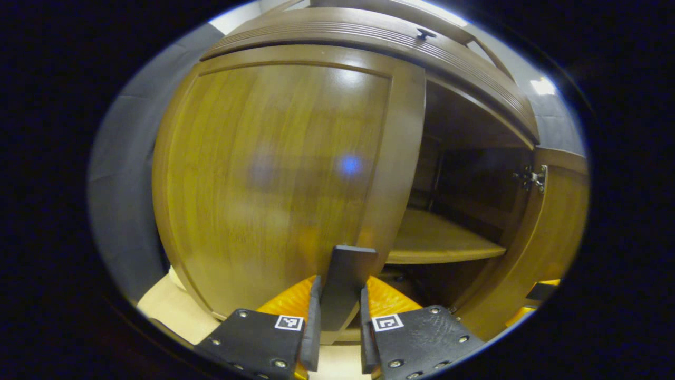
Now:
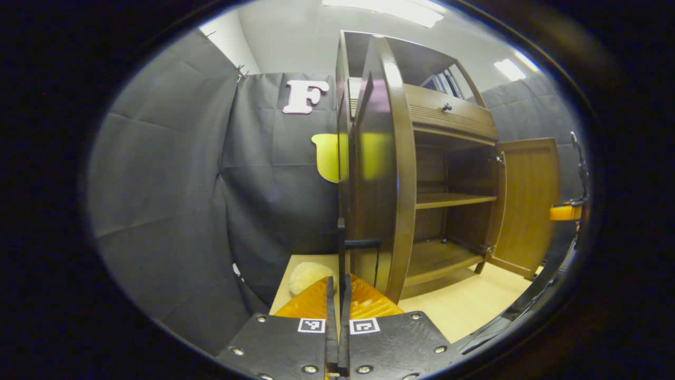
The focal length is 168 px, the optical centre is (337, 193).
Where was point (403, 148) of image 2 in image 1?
moved
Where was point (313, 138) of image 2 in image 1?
hidden
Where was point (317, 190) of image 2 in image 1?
hidden
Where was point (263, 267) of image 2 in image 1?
hidden
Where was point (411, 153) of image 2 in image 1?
moved
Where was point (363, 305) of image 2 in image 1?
on the gripper
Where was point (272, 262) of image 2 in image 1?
hidden
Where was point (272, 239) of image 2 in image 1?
hidden
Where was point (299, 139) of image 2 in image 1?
hidden
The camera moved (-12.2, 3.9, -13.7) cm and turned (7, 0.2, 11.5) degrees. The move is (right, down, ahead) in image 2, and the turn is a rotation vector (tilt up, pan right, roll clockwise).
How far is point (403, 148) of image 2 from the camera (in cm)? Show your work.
In image 1: it moved, so can't triangulate
Depth by eye ~ 9.8 cm
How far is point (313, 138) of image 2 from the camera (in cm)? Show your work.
In image 1: hidden, so can't triangulate
Depth by eye ~ 47.0 cm
